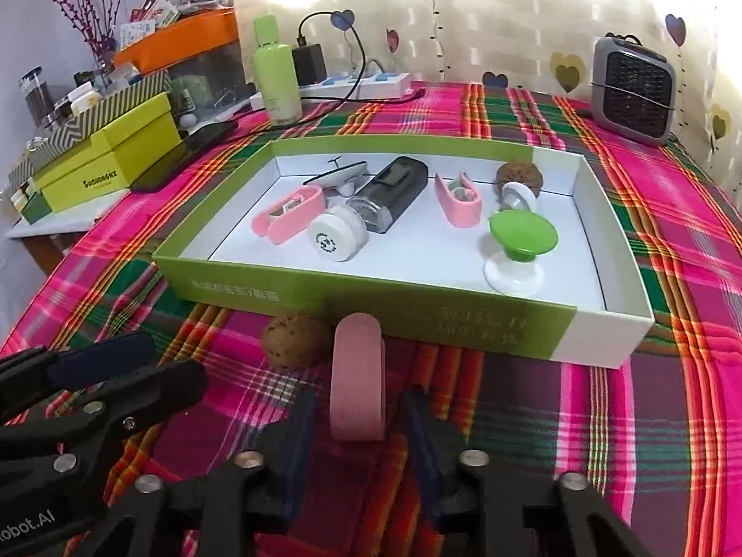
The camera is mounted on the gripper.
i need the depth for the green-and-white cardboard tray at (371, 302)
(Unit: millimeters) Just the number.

133

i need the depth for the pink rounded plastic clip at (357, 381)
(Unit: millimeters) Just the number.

112

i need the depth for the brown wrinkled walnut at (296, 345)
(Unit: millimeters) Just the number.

130

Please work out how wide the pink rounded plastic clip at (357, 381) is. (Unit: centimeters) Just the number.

1.8

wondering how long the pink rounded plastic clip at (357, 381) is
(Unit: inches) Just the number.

1.9

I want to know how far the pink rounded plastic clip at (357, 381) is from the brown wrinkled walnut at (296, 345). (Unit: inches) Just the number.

1.2

